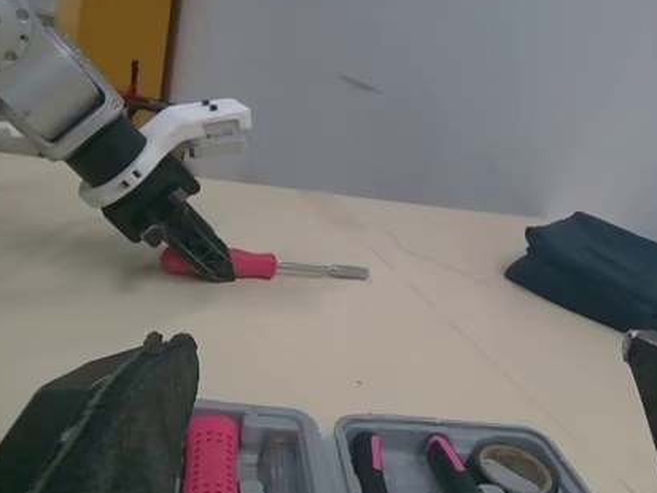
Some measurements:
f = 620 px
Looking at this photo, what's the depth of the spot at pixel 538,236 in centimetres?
64.4
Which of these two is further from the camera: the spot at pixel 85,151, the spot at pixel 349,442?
spot at pixel 85,151
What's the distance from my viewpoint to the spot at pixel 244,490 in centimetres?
24.9
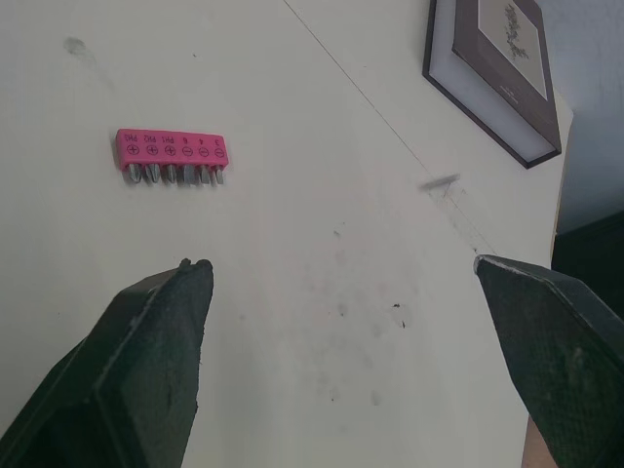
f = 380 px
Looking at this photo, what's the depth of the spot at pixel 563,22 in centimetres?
54.1
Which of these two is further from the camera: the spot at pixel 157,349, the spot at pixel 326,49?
spot at pixel 326,49
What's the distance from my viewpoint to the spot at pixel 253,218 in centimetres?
18.7
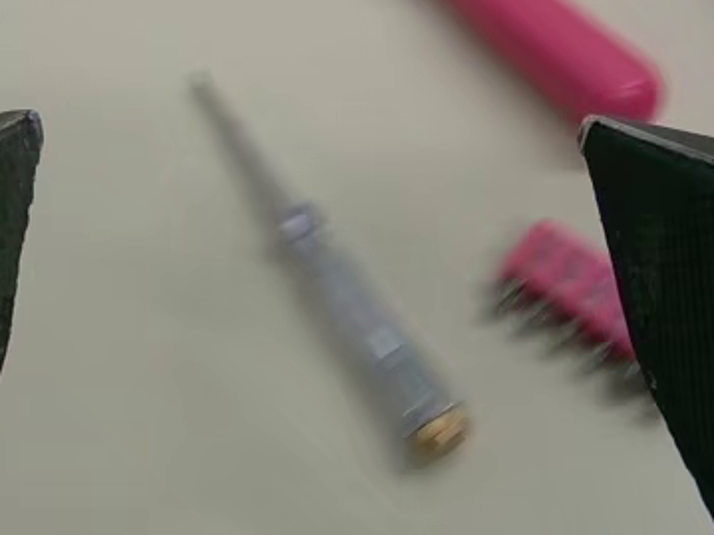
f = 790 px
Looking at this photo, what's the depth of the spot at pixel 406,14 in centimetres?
24.2
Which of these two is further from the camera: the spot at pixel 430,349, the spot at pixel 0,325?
spot at pixel 430,349
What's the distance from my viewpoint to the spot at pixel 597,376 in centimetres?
17.2
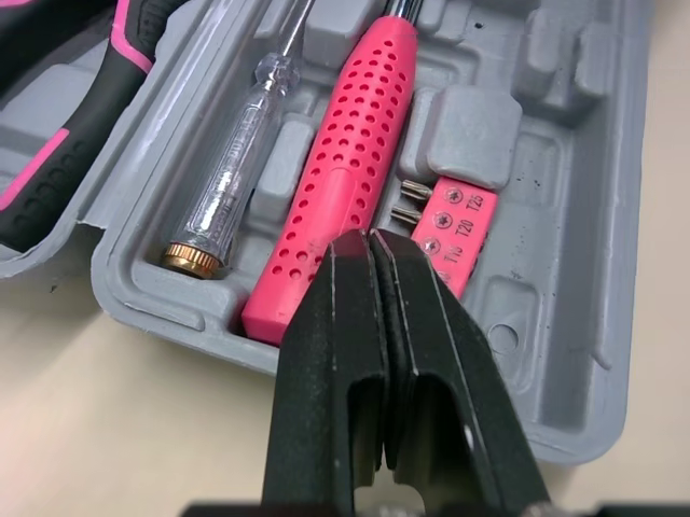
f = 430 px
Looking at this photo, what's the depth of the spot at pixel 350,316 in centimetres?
6.4
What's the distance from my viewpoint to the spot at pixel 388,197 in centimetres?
11.5
